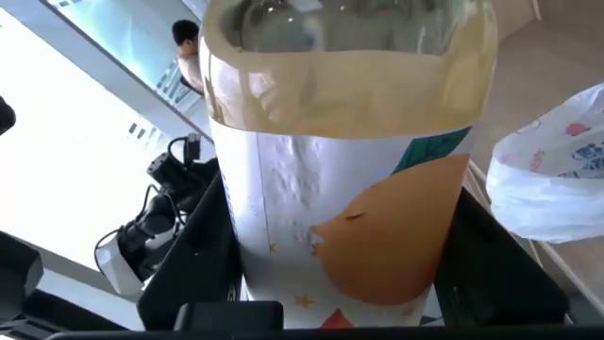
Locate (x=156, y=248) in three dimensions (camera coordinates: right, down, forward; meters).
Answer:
(-0.269, 0.148, 0.566)

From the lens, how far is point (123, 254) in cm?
55.8

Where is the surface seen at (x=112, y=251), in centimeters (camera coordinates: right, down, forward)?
(-34.3, 15.0, 55.3)

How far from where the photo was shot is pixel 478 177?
0.577 metres

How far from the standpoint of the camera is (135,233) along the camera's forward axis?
1.836 feet

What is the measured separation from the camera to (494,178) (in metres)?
0.451

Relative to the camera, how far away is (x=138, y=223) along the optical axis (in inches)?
21.97

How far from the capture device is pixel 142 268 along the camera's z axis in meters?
0.569

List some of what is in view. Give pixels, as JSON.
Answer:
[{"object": "bottle", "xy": [345, 178]}]

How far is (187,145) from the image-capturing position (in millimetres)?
544

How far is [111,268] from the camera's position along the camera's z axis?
0.552 meters
